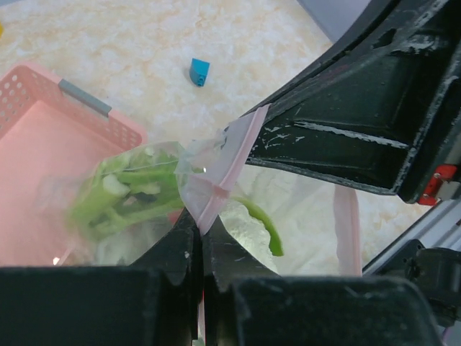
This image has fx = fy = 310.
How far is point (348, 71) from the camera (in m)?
0.12
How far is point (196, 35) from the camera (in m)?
0.59
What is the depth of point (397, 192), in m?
0.14
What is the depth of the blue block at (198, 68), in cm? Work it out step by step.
Real size ≈ 4.1 cm
Edges: (195, 84), (201, 60)
Apparent size = √((201 − 195)² + (84 − 60)²) = 25 px
Distance from the camera = focal length × real size / apparent size = 310 × 4.1 / 25 = 50.8 cm
